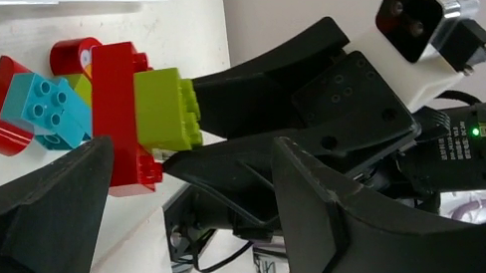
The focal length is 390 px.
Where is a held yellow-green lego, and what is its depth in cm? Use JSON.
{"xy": [166, 109], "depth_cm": 16.5}
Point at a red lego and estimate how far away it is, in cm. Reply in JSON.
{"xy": [117, 112], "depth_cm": 16.7}
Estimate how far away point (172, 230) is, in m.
0.518
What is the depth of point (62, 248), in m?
0.099
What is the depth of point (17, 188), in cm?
9.2
